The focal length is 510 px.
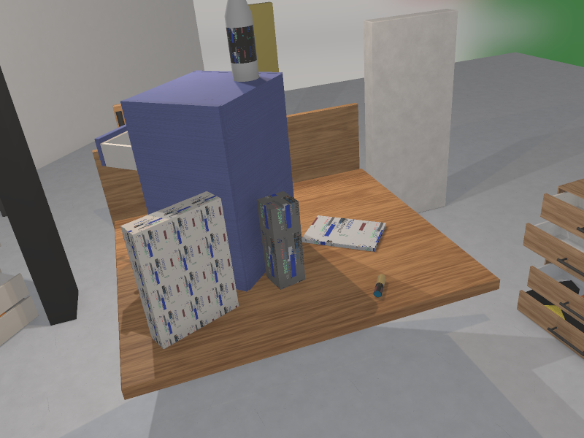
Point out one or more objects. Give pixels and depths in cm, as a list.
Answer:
- book (344, 233): 136.6 cm
- box (282, 239): 112.8 cm
- battery (379, 285): 113.5 cm

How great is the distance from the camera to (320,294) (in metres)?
1.16

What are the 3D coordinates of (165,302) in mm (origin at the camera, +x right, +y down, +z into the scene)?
(-249, 164, 1003)

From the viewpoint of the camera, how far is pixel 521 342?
2008mm

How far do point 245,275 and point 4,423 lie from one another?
1.33 meters

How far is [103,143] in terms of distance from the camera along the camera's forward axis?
3.946ft

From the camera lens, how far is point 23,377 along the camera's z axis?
81.51 inches

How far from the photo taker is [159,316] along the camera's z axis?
1.00m

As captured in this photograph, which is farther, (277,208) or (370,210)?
(370,210)

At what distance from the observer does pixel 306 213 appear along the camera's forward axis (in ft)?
4.94

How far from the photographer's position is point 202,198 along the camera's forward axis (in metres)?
1.02

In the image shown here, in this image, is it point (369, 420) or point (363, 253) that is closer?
point (363, 253)

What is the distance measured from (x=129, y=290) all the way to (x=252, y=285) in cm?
30.1

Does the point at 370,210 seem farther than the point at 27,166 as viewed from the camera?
No

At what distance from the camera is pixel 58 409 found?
1.91m

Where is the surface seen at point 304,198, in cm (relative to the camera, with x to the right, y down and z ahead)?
(3.8, -6.5, 159.7)

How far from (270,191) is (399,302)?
15.46 inches

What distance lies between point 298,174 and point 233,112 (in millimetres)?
739
